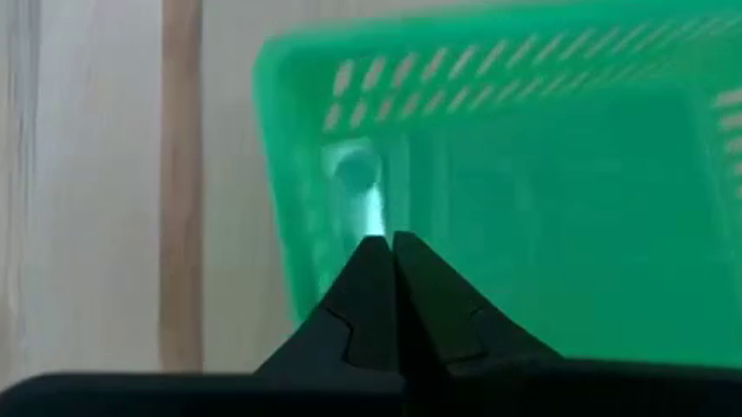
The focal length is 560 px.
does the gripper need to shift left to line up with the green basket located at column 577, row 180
No.

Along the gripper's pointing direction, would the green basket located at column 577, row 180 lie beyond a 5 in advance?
No.

